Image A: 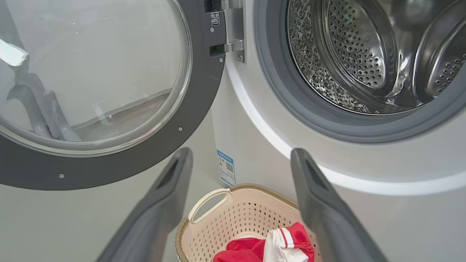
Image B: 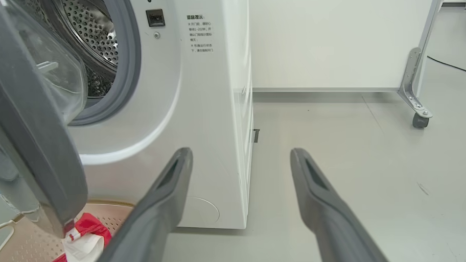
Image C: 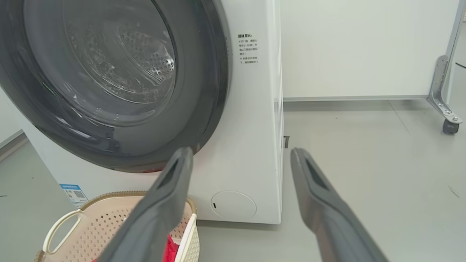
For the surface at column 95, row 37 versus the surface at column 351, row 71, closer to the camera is the surface at column 95, row 37.
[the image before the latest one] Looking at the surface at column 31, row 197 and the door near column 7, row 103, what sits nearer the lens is the door near column 7, row 103.
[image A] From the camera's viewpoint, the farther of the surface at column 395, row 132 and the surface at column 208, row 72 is the surface at column 208, row 72.
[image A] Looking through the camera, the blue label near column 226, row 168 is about 656 mm away.
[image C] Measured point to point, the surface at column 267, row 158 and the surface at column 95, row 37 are 389 mm apart.
